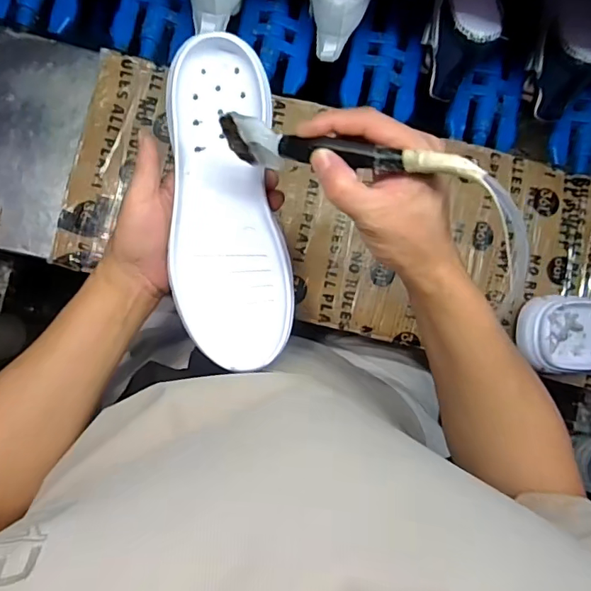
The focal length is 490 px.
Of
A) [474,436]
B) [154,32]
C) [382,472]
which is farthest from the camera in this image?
[154,32]

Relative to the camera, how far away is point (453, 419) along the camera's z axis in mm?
399

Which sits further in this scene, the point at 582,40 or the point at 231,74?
the point at 582,40

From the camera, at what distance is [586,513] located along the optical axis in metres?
0.316

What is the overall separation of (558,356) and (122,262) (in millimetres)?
479

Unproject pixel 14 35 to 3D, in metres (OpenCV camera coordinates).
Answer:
(-0.308, -0.284, 0.538)

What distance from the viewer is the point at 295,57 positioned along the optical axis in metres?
0.603

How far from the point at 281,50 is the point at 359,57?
9.9 cm

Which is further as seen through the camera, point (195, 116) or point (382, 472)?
point (195, 116)

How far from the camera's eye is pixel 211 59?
413mm

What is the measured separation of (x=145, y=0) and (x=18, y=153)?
0.239 m

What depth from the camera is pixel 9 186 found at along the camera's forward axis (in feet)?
1.733

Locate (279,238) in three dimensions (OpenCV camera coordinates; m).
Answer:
(-0.013, -0.048, 0.416)

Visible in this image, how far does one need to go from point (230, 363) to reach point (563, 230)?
44.6cm

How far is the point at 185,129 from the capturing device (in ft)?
1.348

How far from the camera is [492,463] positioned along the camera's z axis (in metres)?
0.378

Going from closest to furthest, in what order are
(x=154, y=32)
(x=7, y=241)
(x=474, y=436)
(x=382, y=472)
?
(x=382, y=472)
(x=474, y=436)
(x=7, y=241)
(x=154, y=32)

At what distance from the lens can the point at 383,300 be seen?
0.567 meters

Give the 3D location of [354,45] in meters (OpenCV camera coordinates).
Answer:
(0.074, -0.314, 0.617)

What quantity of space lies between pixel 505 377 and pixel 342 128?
0.705 feet

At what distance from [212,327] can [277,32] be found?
15.86 inches

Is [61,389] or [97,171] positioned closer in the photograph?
[61,389]

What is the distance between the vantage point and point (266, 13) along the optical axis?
60.1 cm
